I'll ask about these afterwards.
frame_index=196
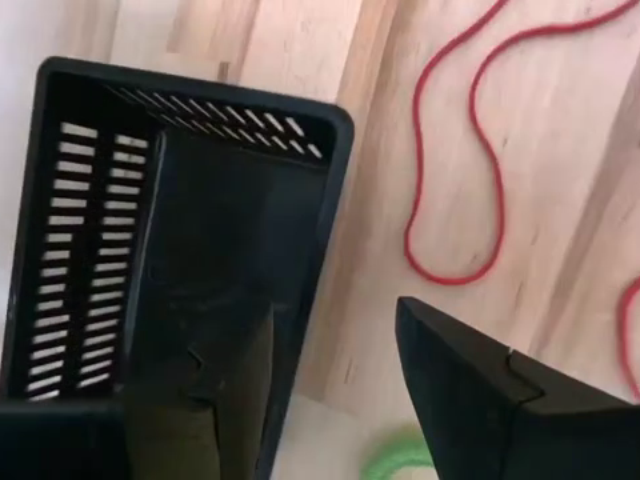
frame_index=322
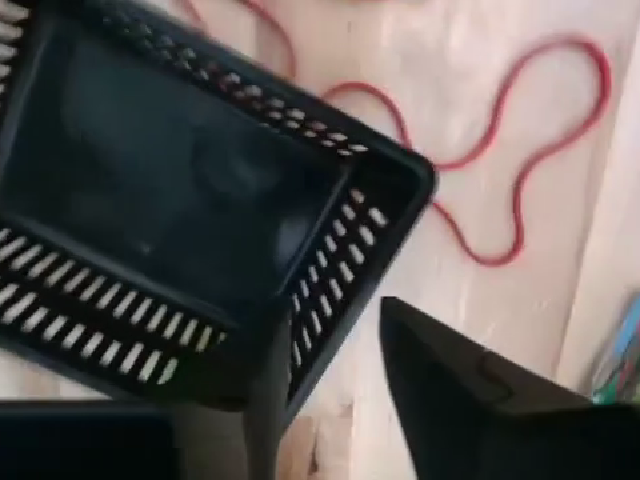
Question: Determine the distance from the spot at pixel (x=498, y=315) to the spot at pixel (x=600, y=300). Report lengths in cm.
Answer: About 4 cm, straight-line.

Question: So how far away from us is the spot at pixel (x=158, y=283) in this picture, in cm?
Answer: Looks like 18 cm.

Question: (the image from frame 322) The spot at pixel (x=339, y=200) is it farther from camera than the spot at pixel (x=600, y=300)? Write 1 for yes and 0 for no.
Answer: 0

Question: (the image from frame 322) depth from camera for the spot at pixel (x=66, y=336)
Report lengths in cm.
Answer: Its depth is about 14 cm.

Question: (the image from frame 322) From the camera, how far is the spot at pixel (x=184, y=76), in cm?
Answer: 15 cm or so.

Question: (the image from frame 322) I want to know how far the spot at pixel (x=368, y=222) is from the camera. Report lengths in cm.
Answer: Roughly 14 cm from the viewpoint.

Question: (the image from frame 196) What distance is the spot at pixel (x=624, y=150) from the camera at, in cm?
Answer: It's 14 cm away.

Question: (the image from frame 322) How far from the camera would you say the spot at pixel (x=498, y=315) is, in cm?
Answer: Roughly 19 cm.

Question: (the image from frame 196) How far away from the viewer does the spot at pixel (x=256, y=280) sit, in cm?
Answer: Looks like 18 cm.

